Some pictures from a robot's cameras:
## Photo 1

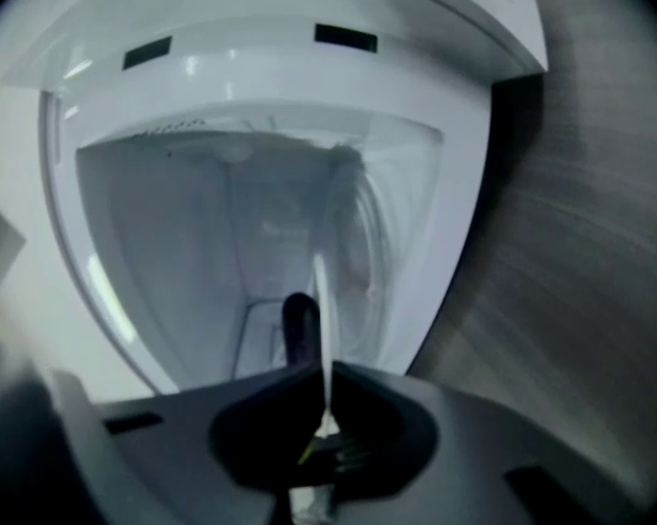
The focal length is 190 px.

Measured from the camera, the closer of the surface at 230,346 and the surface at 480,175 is the surface at 480,175.
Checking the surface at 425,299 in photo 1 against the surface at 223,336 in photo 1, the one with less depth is the surface at 425,299 in photo 1.
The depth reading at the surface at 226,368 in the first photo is 219 mm.
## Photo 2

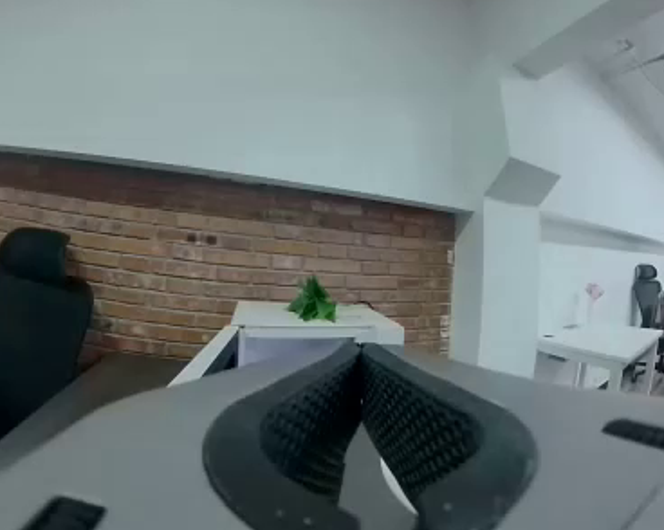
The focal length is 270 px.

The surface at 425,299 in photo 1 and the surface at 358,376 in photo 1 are 68 mm apart.
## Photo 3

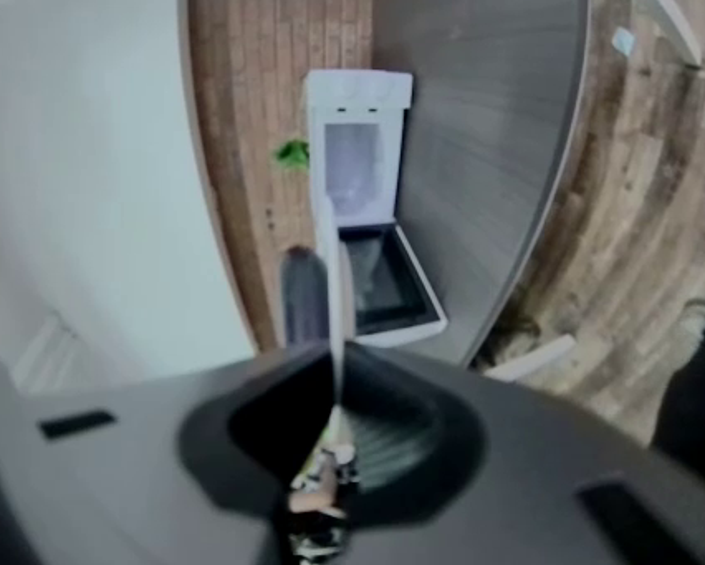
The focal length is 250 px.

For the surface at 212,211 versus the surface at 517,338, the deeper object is the surface at 517,338.
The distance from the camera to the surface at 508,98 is 244 mm.
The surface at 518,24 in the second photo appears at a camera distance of 830 mm.
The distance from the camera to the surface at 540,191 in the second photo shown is 1069 mm.
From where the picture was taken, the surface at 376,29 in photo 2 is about 926 mm away.
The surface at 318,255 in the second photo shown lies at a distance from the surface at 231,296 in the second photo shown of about 351 mm.
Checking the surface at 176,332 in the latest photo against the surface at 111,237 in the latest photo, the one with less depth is the surface at 111,237 in the latest photo.
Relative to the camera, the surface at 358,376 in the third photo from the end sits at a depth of 78 mm.
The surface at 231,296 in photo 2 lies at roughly 966 mm from the camera.
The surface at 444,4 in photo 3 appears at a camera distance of 264 mm.
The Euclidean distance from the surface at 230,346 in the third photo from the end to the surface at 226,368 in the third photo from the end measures 38 mm.
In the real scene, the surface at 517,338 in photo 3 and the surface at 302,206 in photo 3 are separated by 1267 mm, point to point.
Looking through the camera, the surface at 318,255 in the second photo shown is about 1049 mm away.
